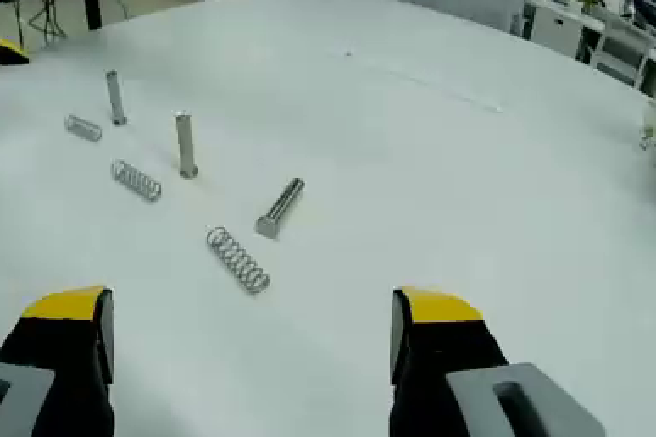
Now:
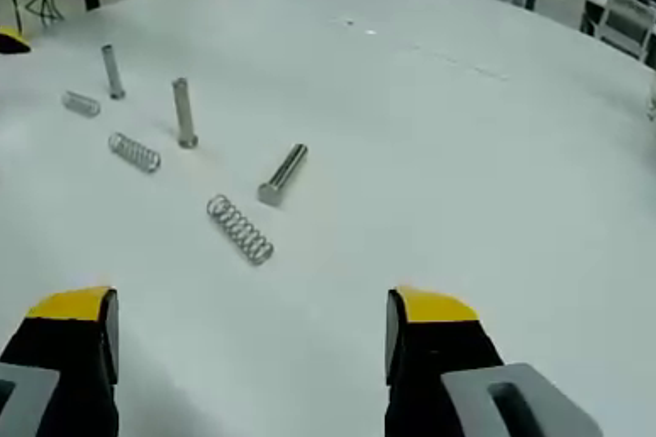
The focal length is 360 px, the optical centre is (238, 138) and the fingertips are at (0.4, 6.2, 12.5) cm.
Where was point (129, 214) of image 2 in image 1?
[130, 241]
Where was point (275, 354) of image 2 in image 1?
[270, 381]
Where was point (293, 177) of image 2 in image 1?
[290, 210]
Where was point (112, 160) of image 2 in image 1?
[113, 186]
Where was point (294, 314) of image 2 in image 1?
[289, 342]
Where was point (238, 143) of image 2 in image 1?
[237, 173]
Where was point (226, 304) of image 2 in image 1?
[223, 332]
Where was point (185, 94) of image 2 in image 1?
[187, 126]
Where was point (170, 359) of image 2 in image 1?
[169, 388]
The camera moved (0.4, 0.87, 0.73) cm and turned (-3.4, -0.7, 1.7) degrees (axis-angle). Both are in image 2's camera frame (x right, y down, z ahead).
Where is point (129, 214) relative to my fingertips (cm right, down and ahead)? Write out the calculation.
In image 1: (130, 241)
Lens distortion: too large to triangulate
Estimated depth ≈ 23.7 cm
Right of the camera ≈ -7.6 cm
Down from the camera ≈ 5.3 cm
Offset = (right, down, depth) - fingertips = (-7.6, 5.3, 23.7) - (0.4, 6.2, 12.5) = (-8.0, -0.9, 11.2) cm
Would the fingertips close on that exact spot? no
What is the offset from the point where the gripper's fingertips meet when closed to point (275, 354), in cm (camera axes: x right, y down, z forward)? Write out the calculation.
In image 1: (270, 381)
Lens distortion: too large to triangulate
Estimated depth ≈ 15.4 cm
Right of the camera ≈ 1.8 cm
Down from the camera ≈ 10.7 cm
Offset = (right, down, depth) - fingertips = (1.8, 10.7, 15.4) - (0.4, 6.2, 12.5) = (1.4, 4.5, 2.9) cm
Would the fingertips close on that exact spot? no
